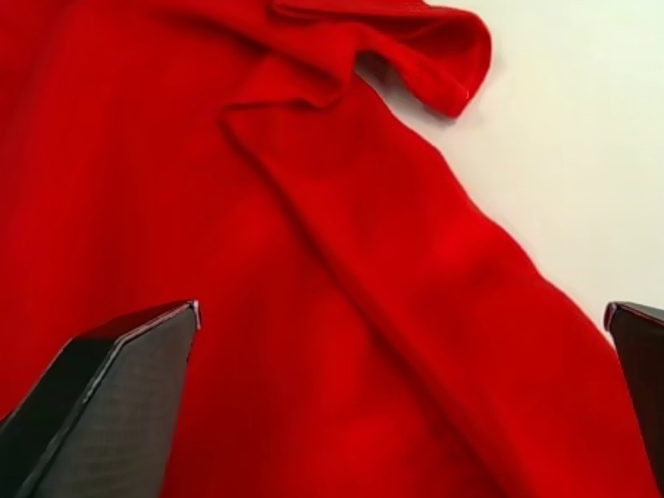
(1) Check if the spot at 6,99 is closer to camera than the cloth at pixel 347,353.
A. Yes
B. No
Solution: B.
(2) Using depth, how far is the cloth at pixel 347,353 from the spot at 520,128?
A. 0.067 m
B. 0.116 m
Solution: B.
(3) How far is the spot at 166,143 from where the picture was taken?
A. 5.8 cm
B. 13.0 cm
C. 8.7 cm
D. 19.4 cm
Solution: D.
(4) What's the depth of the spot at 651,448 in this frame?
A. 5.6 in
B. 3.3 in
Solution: B.
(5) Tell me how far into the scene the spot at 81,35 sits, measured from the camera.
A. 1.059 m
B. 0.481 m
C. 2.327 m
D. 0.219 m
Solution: D.
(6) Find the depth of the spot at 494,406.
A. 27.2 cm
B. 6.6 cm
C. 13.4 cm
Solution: C.
